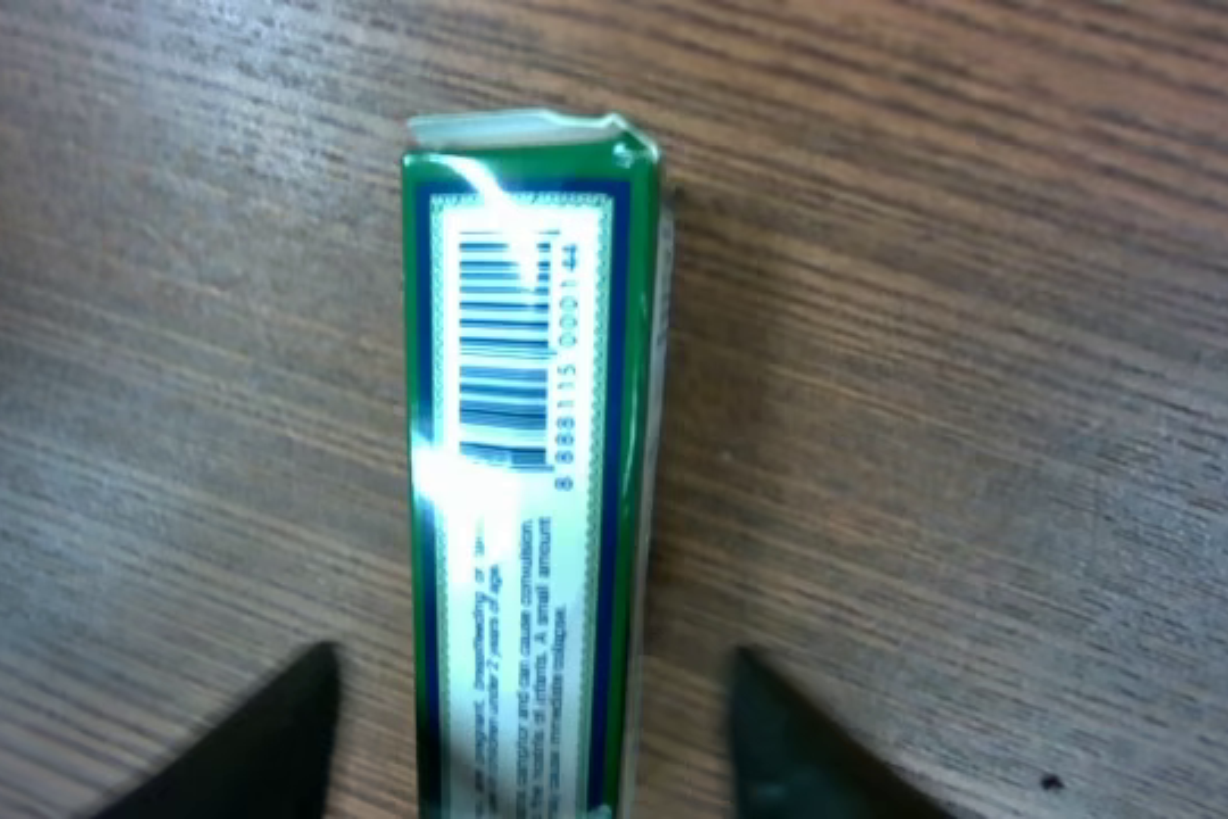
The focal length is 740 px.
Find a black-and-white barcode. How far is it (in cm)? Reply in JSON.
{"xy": [505, 353], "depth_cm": 7.2}
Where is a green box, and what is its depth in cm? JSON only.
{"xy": [535, 217], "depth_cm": 6.9}
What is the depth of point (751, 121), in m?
0.095
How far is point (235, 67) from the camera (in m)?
0.106
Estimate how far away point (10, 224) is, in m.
0.118
